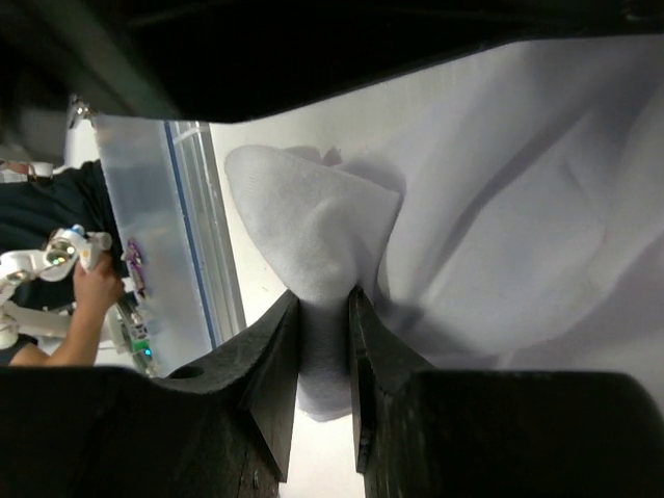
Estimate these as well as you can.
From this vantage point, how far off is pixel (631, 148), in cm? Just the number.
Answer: 7.8
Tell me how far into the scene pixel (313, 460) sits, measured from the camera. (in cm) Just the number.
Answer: 25.6
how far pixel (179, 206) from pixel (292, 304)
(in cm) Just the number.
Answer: 25.9
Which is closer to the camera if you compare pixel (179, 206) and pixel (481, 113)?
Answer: pixel (481, 113)
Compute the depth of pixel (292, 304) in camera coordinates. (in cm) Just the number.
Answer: 12.6
